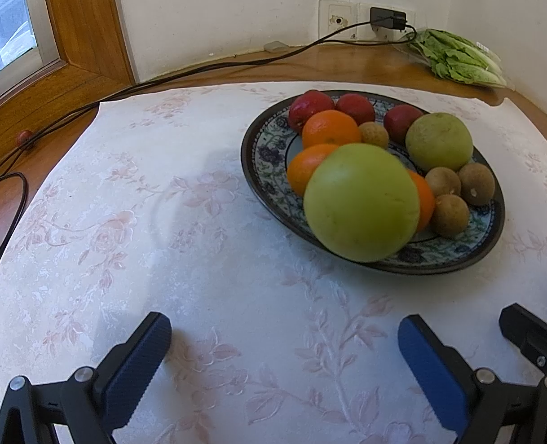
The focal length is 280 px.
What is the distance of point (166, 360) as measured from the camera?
4.01 inches

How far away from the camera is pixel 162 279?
0.128 m

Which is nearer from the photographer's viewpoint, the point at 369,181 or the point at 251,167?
the point at 369,181

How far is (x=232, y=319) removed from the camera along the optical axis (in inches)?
4.50

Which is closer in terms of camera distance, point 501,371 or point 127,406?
point 127,406

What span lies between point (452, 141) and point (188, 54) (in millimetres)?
404

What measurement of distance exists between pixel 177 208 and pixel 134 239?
0.032 metres

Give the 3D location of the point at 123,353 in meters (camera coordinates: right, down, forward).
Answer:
(-0.049, 0.042, 0.072)

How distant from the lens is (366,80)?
31.4 cm

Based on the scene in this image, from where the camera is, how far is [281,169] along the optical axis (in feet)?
0.550

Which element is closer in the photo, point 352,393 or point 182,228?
point 352,393

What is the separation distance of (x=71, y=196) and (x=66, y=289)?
0.292 ft

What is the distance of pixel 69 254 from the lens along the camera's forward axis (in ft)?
0.456

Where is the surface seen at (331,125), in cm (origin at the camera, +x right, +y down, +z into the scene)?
(3.3, -5.6, 14.9)

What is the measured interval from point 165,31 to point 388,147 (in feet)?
1.222

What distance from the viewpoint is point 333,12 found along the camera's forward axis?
401 millimetres

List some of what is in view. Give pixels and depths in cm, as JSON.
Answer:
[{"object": "black charger", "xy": [387, 19], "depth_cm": 38.2}, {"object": "large green fruit", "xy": [362, 203], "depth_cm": 8.5}, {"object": "patterned plate", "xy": [481, 245], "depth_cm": 11.4}]

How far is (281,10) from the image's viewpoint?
376 mm
